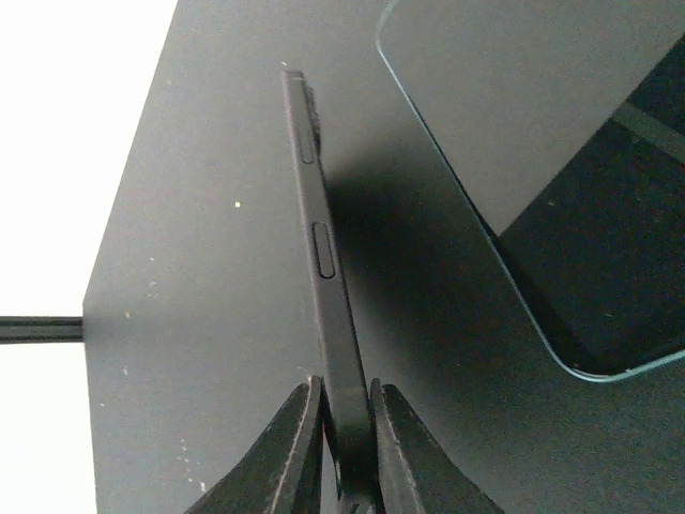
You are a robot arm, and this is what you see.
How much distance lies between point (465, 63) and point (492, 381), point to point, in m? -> 0.102 meters
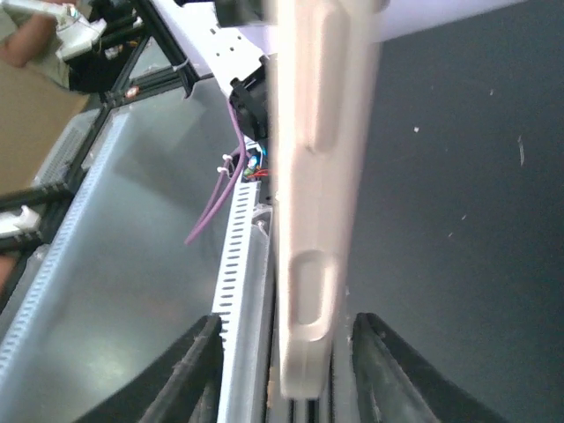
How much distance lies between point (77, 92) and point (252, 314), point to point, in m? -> 1.479 meters
